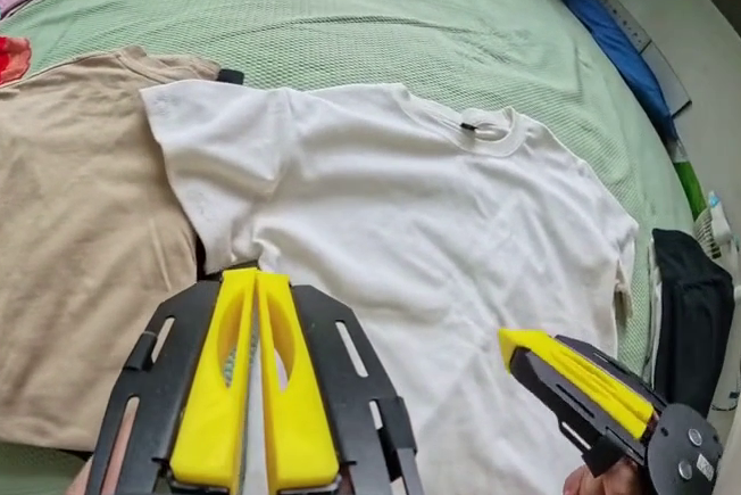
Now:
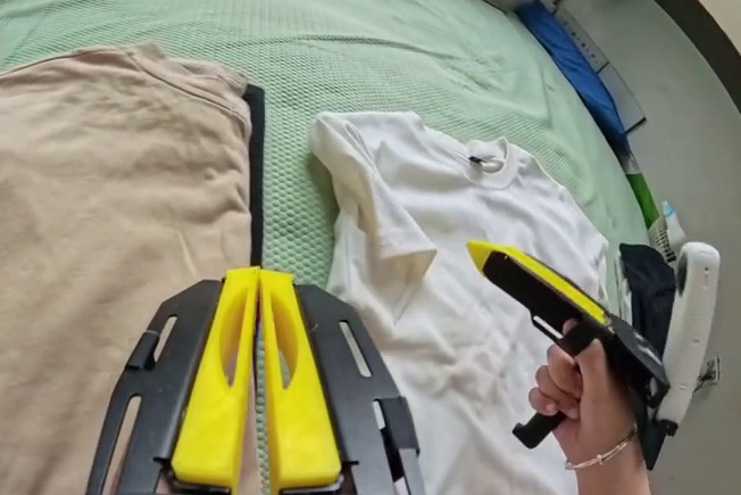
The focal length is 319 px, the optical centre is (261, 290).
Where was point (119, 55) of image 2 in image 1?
[109, 57]
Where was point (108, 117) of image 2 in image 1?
[99, 107]
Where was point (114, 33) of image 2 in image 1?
[127, 35]
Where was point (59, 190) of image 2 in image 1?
[58, 163]
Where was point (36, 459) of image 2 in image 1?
[22, 357]
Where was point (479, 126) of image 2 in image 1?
[482, 96]
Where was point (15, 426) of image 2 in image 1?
[11, 330]
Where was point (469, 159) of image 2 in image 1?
[461, 127]
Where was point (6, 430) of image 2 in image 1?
[4, 333]
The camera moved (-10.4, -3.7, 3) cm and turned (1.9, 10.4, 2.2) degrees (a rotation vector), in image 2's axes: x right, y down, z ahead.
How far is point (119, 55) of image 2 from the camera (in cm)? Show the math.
Same point in image 1: (109, 57)
Lens distortion: too large to triangulate
Depth ≈ 22.5 cm
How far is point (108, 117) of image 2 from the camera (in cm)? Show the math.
Same point in image 1: (99, 107)
Lens distortion: too large to triangulate
Depth ≈ 22.3 cm
